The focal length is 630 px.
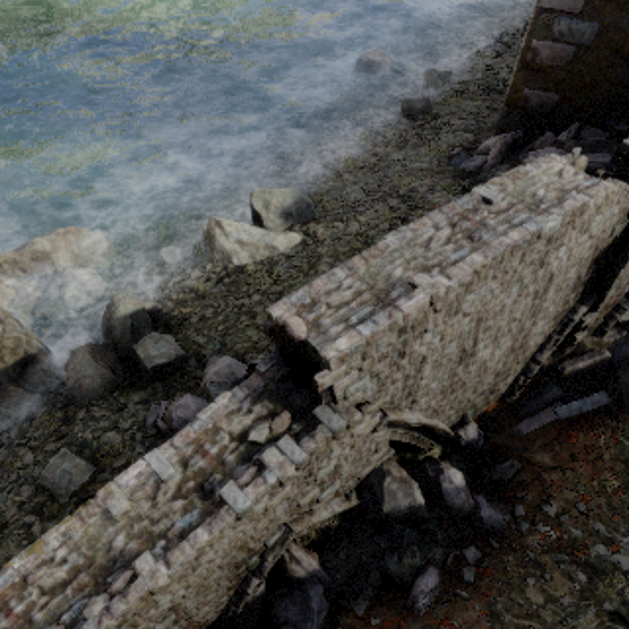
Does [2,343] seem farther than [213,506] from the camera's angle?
Yes

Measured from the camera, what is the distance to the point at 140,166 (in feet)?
57.4

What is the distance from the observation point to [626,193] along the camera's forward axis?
288 inches

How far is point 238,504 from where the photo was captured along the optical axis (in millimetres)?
4939

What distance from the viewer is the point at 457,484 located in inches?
277

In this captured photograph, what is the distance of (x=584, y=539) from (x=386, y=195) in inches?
309

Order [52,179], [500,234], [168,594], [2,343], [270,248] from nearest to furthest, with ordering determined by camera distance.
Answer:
[168,594] < [500,234] < [2,343] < [270,248] < [52,179]

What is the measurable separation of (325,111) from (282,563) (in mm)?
13968

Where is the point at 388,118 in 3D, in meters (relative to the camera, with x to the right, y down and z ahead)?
(1.68, -4.70, 16.65)

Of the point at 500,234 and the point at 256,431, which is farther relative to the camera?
the point at 500,234

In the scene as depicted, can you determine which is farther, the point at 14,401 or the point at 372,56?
the point at 372,56

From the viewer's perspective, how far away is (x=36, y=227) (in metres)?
15.4

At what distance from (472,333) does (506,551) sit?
2459 millimetres

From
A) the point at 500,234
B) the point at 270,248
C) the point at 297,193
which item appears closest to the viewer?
the point at 500,234

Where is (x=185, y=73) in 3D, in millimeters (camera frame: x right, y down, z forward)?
(-4343, -7670, 21201)

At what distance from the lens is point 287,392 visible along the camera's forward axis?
5674mm

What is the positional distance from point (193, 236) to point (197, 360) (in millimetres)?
4226

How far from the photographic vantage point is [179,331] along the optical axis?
10.6 meters

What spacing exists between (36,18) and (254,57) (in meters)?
8.43

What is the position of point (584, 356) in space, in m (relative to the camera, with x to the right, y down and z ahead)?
(3.37, 0.61, 8.50)

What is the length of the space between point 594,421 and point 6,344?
339 inches

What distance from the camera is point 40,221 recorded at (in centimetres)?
1562

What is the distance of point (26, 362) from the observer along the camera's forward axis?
33.2ft
